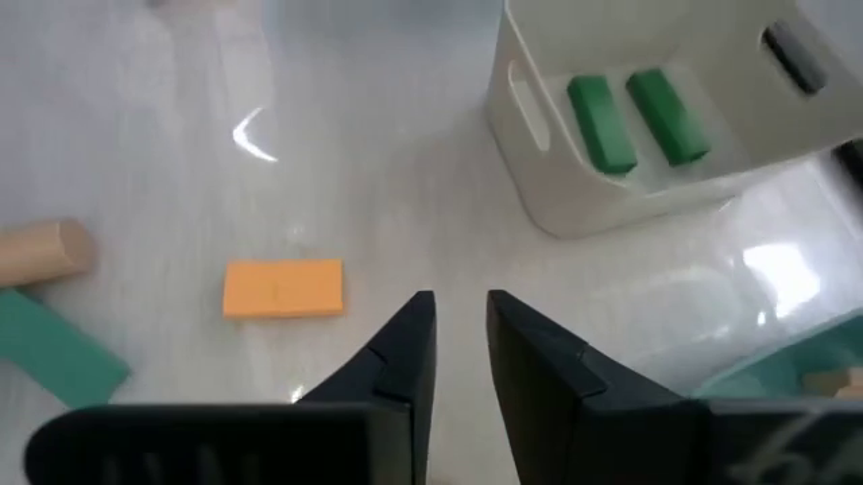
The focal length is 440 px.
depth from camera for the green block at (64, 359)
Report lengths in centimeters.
20.6 centimeters
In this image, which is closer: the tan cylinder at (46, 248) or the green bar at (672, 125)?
The tan cylinder
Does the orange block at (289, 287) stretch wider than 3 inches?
No
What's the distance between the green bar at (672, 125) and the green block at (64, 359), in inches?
14.8 inches
